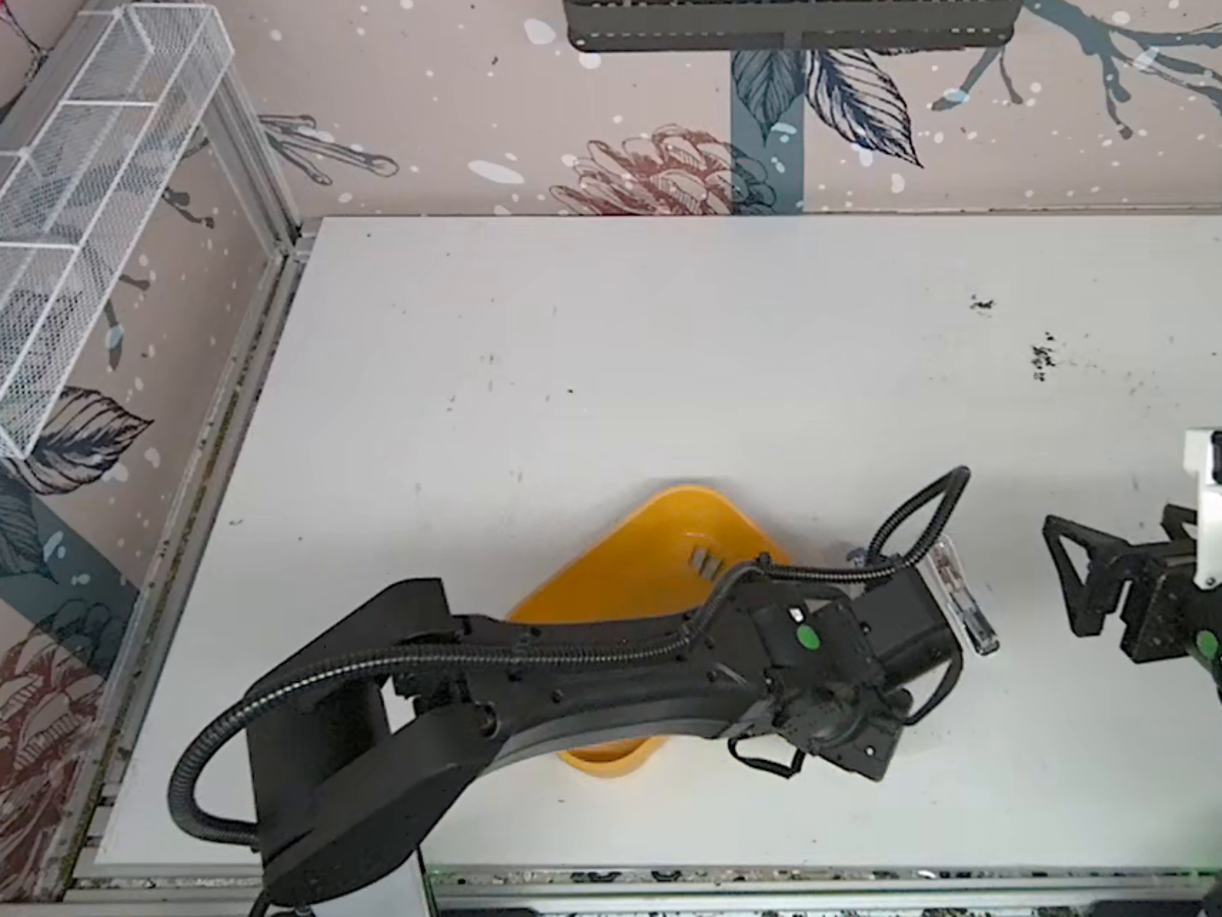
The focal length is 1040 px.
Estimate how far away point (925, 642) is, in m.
0.642
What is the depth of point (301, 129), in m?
1.182
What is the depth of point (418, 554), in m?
0.981
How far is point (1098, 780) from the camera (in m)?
0.846
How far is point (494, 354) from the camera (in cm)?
111.8
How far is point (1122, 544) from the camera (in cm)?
60.3
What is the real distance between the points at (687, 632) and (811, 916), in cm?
38.3
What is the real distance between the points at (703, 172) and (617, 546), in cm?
49.5
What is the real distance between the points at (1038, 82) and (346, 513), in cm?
85.0
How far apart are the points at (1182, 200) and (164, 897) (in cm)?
124.6
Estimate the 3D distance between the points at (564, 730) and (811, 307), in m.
0.721
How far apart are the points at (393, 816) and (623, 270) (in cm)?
85.1
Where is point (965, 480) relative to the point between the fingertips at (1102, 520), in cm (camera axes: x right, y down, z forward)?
-9.5, -2.9, -1.0
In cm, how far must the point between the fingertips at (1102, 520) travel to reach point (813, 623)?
22.8
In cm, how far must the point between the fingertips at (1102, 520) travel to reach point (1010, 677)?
25.4
